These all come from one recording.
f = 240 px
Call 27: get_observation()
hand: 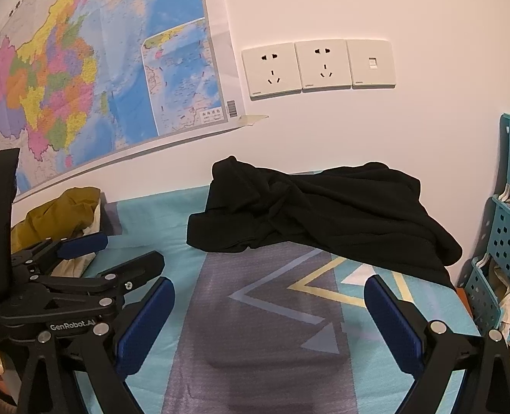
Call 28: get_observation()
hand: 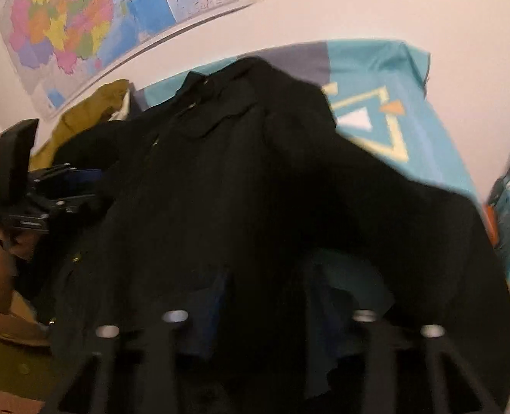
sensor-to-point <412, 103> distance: 21.3 cm
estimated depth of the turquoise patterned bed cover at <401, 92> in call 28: 23.2 cm
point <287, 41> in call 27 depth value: 30.4 cm
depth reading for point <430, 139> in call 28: 17.3 cm
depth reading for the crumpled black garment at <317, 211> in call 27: 29.2 cm
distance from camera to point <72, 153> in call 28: 32.4 cm
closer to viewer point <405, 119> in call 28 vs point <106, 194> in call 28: Point <405, 119> in call 28
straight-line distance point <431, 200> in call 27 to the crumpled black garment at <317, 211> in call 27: 33.0 cm
